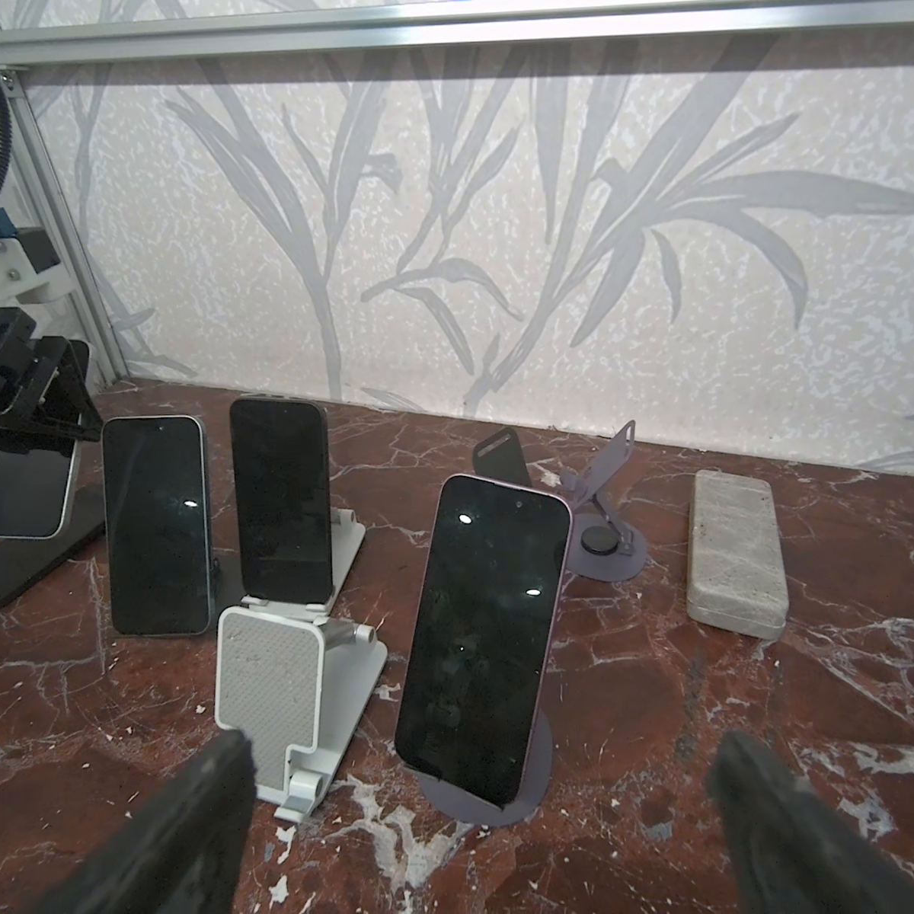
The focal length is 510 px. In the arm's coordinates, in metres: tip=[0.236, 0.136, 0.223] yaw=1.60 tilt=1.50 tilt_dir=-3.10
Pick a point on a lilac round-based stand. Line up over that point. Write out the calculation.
Lilac round-based stand: at (442, 801)
Where the gripper would land: below the image
Gap right in the image ≈ -0.032 m
Gap up in the image ≈ 0.103 m
Image right, in the arm's axes = (cos(yaw), sin(yaw)) = (cos(1.60), sin(1.60)) = (-0.029, 1.000)
Image up, in the arm's axes = (-sin(yaw), cos(yaw)) = (-1.000, -0.029)
Move = gap right × image right + gap up × image up = -0.032 × (-0.029, 1.000) + 0.103 × (-1.000, -0.029) = (-0.102, -0.035) m
New position = tip + move = (0.236, 0.136) + (-0.102, -0.035) = (0.134, 0.101) m
Length of the move = √((-0.102)² + (-0.035)²) = 0.108 m
Lined up before the move (within 0.02 m)? 0.108 ≥ 0.02, so no
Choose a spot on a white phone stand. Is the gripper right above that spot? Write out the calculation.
White phone stand: at (300, 664)
Where the gripper would land: below the image
Gap right in the image ≈ -0.104 m
Gap up in the image ≈ 0.128 m
Image right, in the arm's axes = (cos(yaw), sin(yaw)) = (cos(1.60), sin(1.60)) = (-0.029, 1.000)
Image up, in the arm's axes = (-sin(yaw), cos(yaw)) = (-1.000, -0.029)
Move = gap right × image right + gap up × image up = -0.104 × (-0.029, 1.000) + 0.128 × (-1.000, -0.029) = (-0.125, -0.108) m
New position = tip + move = (0.236, 0.136) + (-0.125, -0.108) = (0.111, 0.028) m
Length of the move = √((-0.125)² + (-0.108)²) = 0.165 m
Lined up (within 0.02 m)? 0.165 ≥ 0.02, so no
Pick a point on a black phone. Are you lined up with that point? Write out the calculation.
Black phone: at (503, 528)
Where the gripper would land: below the image
Gap right in the image ≈ 0.006 m
Gap up in the image ≈ 0.150 m
Image right, in the arm's axes = (cos(yaw), sin(yaw)) = (cos(1.60), sin(1.60)) = (-0.029, 1.000)
Image up, in the arm's axes = (-sin(yaw), cos(yaw)) = (-1.000, -0.029)
Move = gap right × image right + gap up × image up = 0.006 × (-0.029, 1.000) + 0.150 × (-1.000, -0.029) = (-0.150, 0.002) m
New position = tip + move = (0.236, 0.136) + (-0.150, 0.002) = (0.086, 0.138) m
Length of the move = √((-0.150)² + 0.002²) = 0.150 m
Lined up (within 0.02 m)? 0.150 ≥ 0.02, so no
